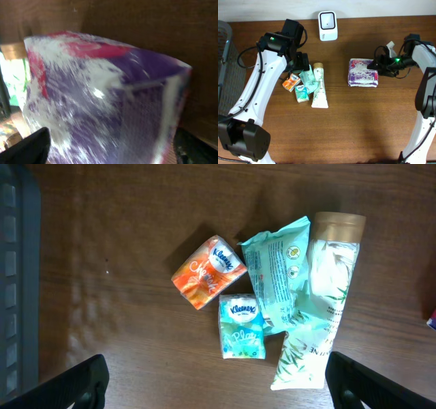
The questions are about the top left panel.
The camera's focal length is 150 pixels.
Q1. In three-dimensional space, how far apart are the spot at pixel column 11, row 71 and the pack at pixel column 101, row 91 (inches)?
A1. roughly 10.2 in

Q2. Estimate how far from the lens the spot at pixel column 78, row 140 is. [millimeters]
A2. roughly 85 mm

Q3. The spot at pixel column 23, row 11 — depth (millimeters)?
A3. roughly 282 mm

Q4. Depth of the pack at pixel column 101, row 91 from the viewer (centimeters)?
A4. roughly 6.8 cm

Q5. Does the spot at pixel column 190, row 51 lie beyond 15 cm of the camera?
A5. no

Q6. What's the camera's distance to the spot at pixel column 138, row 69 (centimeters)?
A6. roughly 7.2 cm

